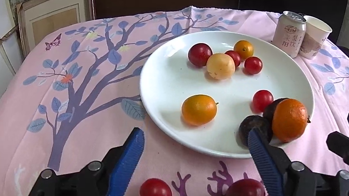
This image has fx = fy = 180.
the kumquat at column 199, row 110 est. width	4 cm
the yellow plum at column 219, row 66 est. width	4 cm
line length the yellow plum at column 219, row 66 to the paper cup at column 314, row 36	23 cm
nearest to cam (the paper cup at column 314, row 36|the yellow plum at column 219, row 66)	the yellow plum
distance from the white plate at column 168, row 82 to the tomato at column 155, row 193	16 cm
